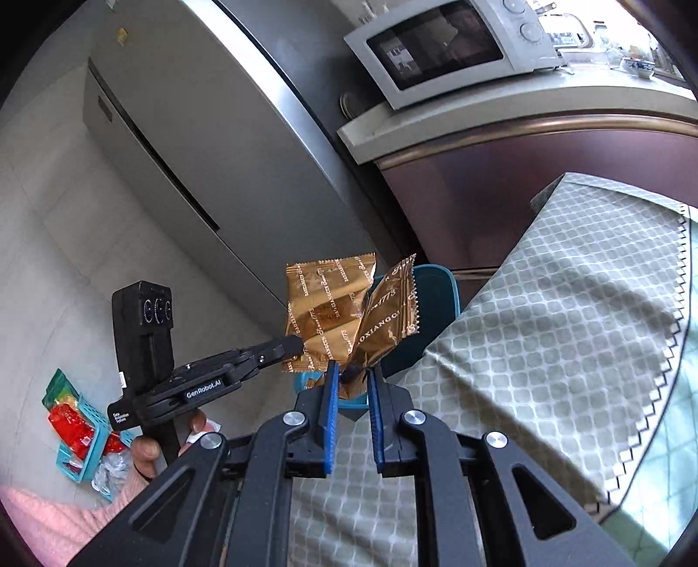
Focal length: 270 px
Could you estimate how far the bin at <436, 306> is from the camera?
=> around 352 millimetres
Using depth, how far is the fridge at <196, 153> from the bin at <436, 306>?
=> around 654 millimetres
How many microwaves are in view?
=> One
Q: distance between the point at <224, 116> and the point at <419, 193>?
=> around 438 millimetres
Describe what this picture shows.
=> In a kitchen, grippers hold shiny gold-brown wrappers above a blue bin, beside a table covered with a patterned cloth and near a large grey fridge and a white microwave.
